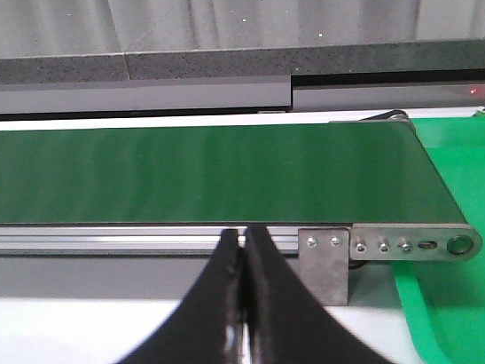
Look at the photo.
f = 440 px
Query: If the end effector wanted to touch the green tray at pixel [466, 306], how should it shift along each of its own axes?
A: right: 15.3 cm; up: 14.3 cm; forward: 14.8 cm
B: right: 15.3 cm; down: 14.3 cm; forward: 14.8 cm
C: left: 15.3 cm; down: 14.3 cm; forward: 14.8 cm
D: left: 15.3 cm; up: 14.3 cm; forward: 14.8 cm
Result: B
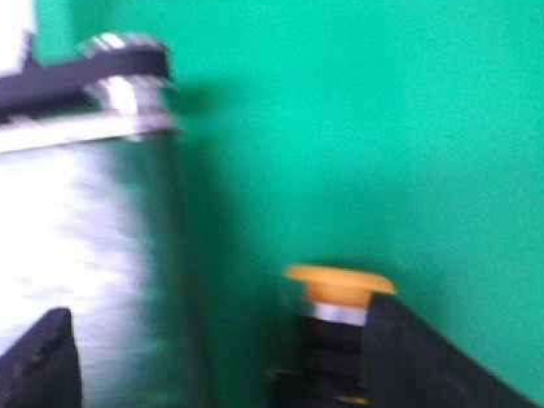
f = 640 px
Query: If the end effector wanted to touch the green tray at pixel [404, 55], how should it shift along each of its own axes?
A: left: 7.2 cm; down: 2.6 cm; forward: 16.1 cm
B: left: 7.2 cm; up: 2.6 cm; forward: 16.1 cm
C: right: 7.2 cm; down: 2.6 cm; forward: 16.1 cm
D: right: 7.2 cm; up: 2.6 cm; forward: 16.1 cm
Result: D
